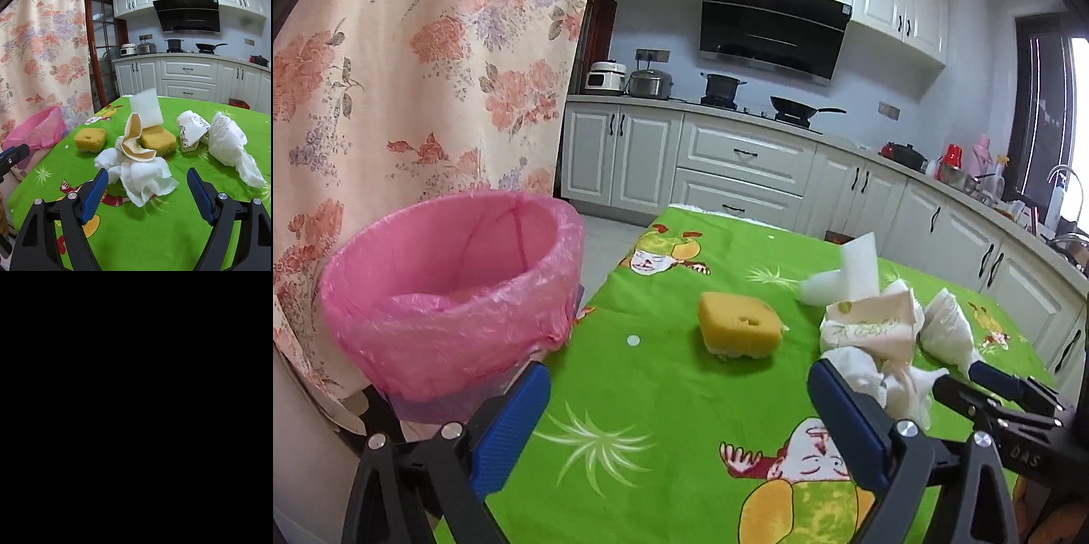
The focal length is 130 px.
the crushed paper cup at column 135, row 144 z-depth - 18 centimeters
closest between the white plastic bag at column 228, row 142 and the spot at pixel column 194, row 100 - the white plastic bag at column 228, row 142
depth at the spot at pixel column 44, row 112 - 41 centimeters
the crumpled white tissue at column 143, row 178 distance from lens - 14 centimeters
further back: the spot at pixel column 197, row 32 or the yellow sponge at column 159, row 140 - the spot at pixel column 197, row 32
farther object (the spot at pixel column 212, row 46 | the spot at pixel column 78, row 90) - the spot at pixel column 212, row 46
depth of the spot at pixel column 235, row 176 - 15 centimeters
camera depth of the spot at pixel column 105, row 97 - 212 centimeters
